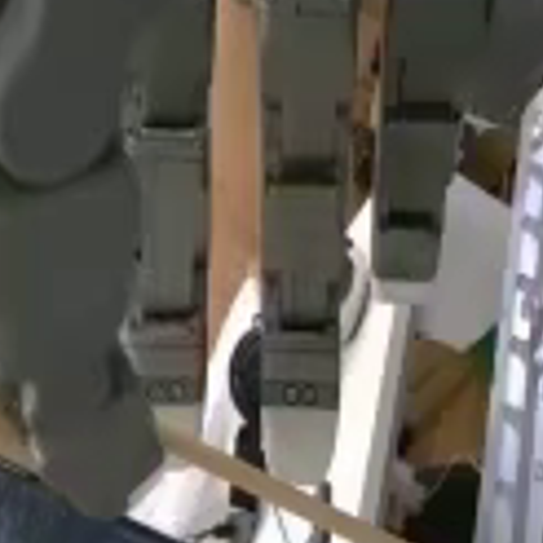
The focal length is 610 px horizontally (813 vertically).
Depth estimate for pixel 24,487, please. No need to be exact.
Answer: 82 cm
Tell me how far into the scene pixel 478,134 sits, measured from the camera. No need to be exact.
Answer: 206 cm
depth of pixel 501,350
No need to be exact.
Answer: 28 cm
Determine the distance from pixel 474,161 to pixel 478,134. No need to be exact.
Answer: 10 cm
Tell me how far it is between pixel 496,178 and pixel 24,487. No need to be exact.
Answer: 185 cm
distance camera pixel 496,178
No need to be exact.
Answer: 219 cm
